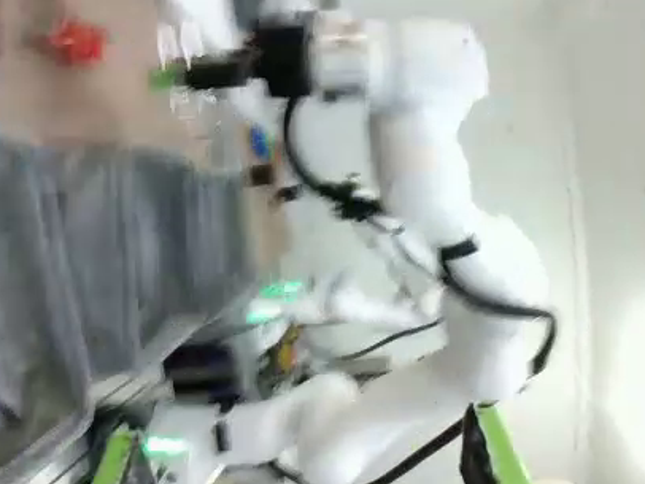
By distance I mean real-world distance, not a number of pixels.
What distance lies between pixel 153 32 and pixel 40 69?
0.413 m

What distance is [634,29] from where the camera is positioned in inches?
97.05

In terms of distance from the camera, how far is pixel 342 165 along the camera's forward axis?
404.9cm

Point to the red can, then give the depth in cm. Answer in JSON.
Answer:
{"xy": [75, 42], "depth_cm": 54.1}

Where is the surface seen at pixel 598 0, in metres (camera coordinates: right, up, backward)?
(1.565, 1.381, -2.786)

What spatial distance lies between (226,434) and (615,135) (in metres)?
2.875

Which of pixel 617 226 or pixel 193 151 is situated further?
pixel 617 226

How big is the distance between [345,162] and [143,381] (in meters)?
3.136

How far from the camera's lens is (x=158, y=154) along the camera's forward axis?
654 millimetres

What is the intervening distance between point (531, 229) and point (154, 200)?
355.8 cm

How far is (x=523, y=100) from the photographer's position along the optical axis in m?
3.797

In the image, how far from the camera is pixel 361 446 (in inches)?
34.35

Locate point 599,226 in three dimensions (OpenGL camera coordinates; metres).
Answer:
(1.779, 0.124, -3.381)

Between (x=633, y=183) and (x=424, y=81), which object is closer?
(x=424, y=81)

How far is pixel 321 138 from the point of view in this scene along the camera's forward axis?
405.5 cm

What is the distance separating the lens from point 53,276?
39.5 centimetres

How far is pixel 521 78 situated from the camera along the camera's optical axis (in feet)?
12.406

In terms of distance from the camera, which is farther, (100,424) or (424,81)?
(100,424)
